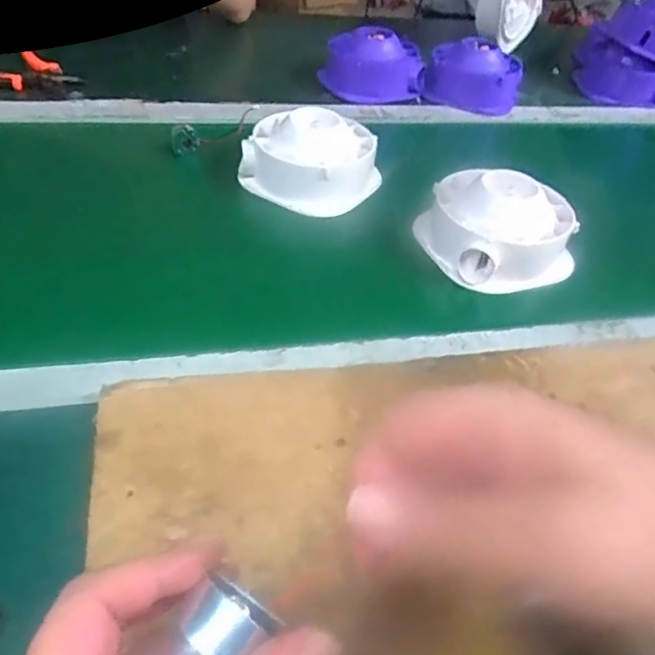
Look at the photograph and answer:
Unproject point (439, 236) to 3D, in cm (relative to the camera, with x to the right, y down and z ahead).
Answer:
(10.6, -8.6, 54.1)

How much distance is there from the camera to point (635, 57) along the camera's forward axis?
0.86 m

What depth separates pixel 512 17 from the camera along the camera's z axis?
0.96 metres

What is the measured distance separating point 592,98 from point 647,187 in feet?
0.58

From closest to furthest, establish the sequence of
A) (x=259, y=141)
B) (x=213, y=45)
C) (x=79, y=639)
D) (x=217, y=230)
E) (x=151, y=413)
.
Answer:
(x=79, y=639) → (x=151, y=413) → (x=259, y=141) → (x=217, y=230) → (x=213, y=45)

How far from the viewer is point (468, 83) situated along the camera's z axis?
77.0cm

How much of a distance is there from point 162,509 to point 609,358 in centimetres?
35.1

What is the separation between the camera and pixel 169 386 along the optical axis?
37.4 centimetres

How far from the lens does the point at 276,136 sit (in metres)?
0.59

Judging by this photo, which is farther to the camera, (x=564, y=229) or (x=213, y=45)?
(x=213, y=45)

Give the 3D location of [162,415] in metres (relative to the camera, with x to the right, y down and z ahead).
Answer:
(-0.103, 0.055, 0.356)

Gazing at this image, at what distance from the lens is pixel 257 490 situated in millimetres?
332

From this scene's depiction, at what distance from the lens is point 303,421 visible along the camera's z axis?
1.198ft

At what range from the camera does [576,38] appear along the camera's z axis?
3.768ft

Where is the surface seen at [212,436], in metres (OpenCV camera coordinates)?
(-0.071, 0.067, 0.352)

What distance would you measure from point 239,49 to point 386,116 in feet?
1.22

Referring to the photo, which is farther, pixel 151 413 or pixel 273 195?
pixel 273 195

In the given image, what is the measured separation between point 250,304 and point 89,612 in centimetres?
59.0

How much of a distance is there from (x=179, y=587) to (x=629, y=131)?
40.21 inches

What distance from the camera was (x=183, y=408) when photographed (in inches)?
14.29

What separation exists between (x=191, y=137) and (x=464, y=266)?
1.107 ft

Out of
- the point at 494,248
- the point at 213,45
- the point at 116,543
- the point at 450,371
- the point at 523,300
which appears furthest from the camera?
the point at 523,300

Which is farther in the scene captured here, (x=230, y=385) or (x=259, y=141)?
(x=259, y=141)
